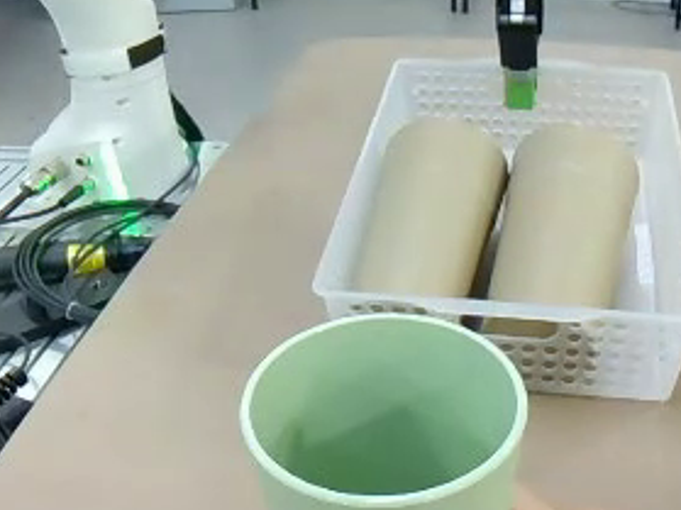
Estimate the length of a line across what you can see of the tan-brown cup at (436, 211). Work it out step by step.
Real size ≈ 7.4 cm
Edges: (373, 195), (492, 226)
Apparent size = √((492 − 373)² + (226 − 195)²) = 123 px
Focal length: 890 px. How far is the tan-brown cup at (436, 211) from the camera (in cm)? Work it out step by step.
Distance = focal length × real size / apparent size = 890 × 7.4 / 123 = 53.5 cm
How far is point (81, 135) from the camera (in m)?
0.926
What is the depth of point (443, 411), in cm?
30.6
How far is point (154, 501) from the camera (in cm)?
44.5
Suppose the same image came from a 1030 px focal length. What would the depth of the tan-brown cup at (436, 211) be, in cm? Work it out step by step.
Distance = focal length × real size / apparent size = 1030 × 7.4 / 123 = 62.0 cm
